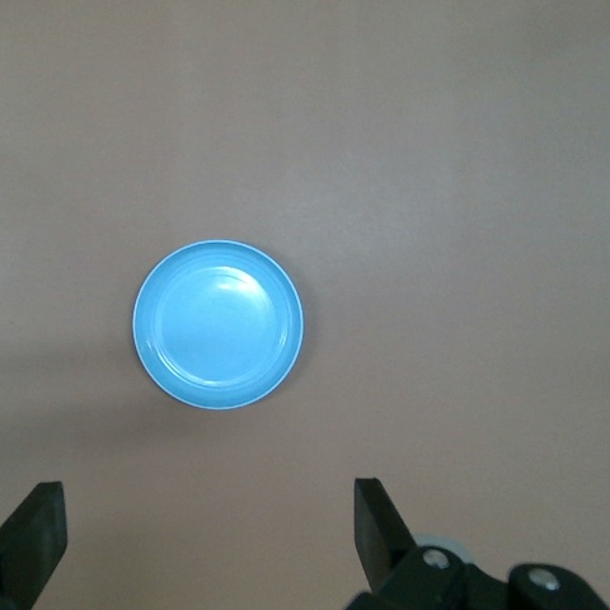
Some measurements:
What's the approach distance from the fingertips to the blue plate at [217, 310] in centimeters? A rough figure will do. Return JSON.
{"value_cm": 43}
